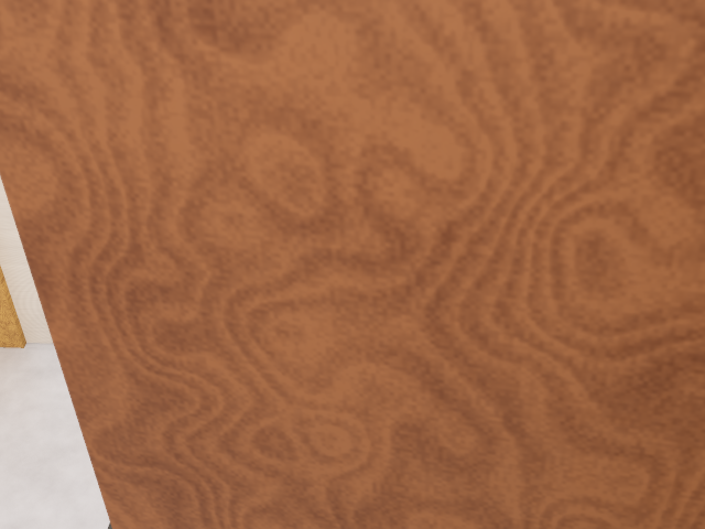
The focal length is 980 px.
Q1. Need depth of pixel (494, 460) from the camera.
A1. 10.9 inches.

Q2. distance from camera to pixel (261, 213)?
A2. 9.6 inches.

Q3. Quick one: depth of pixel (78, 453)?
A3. 63.5 inches.

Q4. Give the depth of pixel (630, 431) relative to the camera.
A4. 10.1 inches.

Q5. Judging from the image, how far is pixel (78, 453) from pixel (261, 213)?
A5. 57.9 inches.

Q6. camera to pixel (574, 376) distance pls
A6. 9.9 inches.

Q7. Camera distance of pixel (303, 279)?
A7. 10.0 inches.

